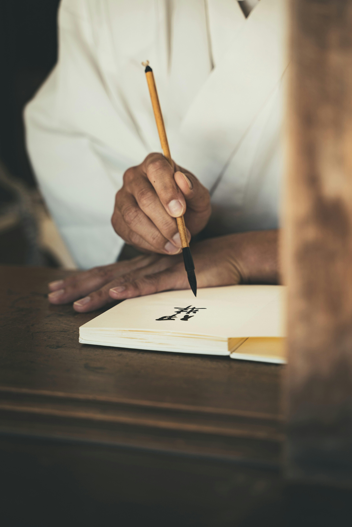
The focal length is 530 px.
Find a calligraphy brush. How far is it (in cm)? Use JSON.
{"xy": [167, 155], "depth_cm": 51.1}
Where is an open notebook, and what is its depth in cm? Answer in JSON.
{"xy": [198, 323], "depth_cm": 41.0}
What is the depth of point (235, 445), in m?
0.306
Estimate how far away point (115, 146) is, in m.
0.762
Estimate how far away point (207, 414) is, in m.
0.325
